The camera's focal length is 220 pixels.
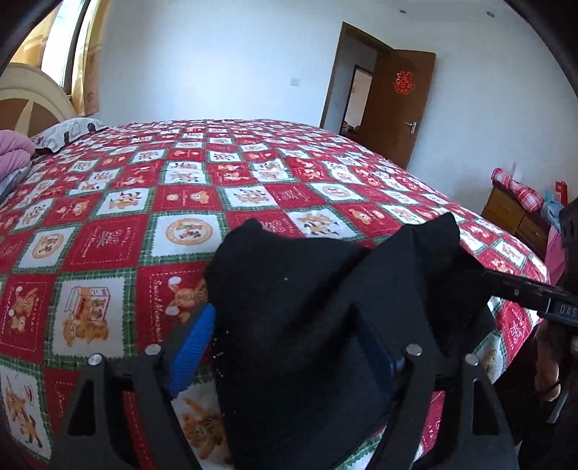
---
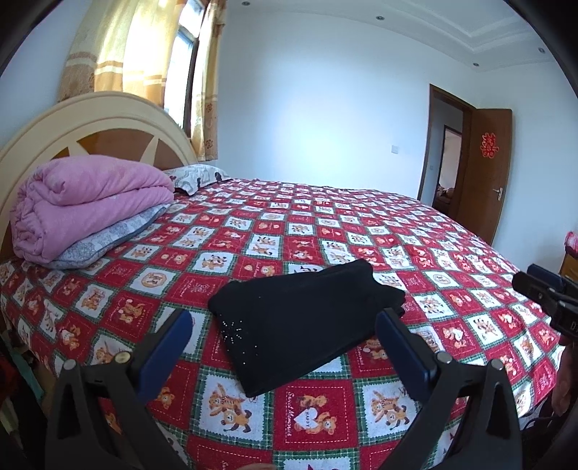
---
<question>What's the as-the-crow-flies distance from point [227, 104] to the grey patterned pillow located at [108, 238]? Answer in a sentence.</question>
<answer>Taking depth into account, point [227, 104] and the grey patterned pillow located at [108, 238] are 88.3 in apart.</answer>
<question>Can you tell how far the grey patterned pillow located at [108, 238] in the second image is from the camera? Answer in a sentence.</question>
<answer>Seen from the camera, the grey patterned pillow located at [108, 238] in the second image lies at a depth of 16.2 in.</answer>
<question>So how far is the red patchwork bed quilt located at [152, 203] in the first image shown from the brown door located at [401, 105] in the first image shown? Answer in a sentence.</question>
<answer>Measured point to point, the red patchwork bed quilt located at [152, 203] in the first image shown and the brown door located at [401, 105] in the first image shown are 114.3 in apart.</answer>
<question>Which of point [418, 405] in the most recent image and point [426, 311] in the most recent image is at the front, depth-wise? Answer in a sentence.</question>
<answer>Of the two, point [418, 405] in the most recent image and point [426, 311] in the most recent image, the one nearest the camera is point [418, 405] in the most recent image.</answer>
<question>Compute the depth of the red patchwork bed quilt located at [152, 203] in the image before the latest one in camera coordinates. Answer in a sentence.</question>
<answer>From the lens, the red patchwork bed quilt located at [152, 203] in the image before the latest one is about 10.0 in away.</answer>
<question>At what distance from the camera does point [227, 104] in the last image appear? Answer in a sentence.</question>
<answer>Measured from the camera, point [227, 104] in the last image is 79.5 in away.</answer>
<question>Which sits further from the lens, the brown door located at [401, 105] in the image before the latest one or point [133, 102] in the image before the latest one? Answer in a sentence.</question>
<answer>Between the brown door located at [401, 105] in the image before the latest one and point [133, 102] in the image before the latest one, the one that lies farther from the camera is the brown door located at [401, 105] in the image before the latest one.</answer>
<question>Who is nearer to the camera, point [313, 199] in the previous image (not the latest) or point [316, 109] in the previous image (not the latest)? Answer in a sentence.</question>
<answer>The nearer to the camera, of point [313, 199] in the previous image (not the latest) and point [316, 109] in the previous image (not the latest), is point [313, 199] in the previous image (not the latest).</answer>
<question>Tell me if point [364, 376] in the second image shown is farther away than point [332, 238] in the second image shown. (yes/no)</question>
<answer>no</answer>
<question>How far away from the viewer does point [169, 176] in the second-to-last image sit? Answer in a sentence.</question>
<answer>As far as I can tell, point [169, 176] in the second-to-last image is 13.4 in from the camera.</answer>
